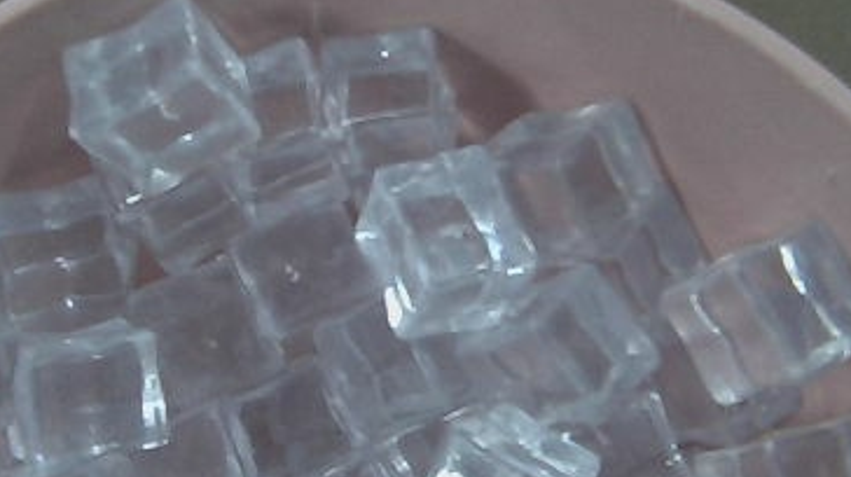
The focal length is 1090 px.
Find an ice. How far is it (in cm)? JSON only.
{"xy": [779, 309], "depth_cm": 17.0}
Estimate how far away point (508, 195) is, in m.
0.180
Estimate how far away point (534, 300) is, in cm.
18.0
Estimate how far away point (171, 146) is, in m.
0.180
